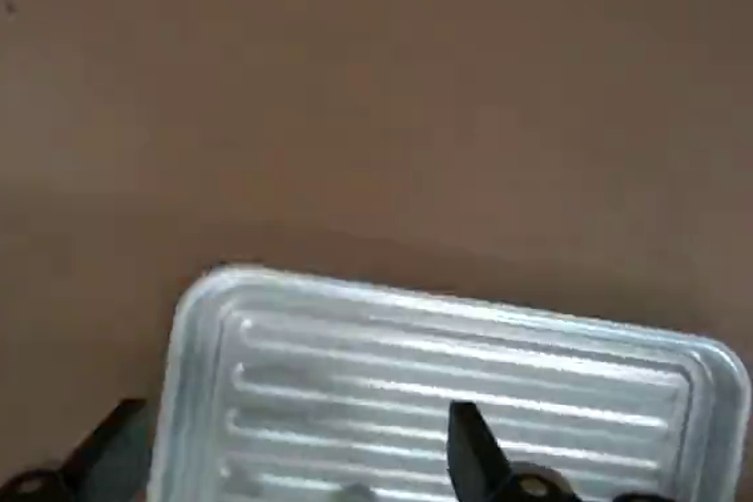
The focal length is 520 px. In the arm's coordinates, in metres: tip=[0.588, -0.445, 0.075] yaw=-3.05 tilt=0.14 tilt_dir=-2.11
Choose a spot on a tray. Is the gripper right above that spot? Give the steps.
Tray: pixel (434, 381)
Spot straight below the gripper: (300, 354)
Gap right in the picture: about 0.060 m
Gap up in the picture: about -0.015 m
Picture right, in the arm's axes = (cos(yaw), sin(yaw)) = (cos(-3.05), sin(-3.05)) = (-0.996, -0.091)
Picture up, in the arm's axes = (-sin(yaw), cos(yaw)) = (0.091, -0.996)
Move = gap right * picture right + gap up * picture up = 0.060 * (-0.996, -0.091) + (-0.015) * (0.091, -0.996) = (-0.061, 0.009) m
Goal = tip + move = (0.588, -0.445) + (-0.061, 0.009) = (0.527, -0.436) m
Distance to move = sqrt((-0.061)^2 + 0.009^2) = 0.062 m
Lined up (within 0.02 m)? 0.062 >= 0.02, so no
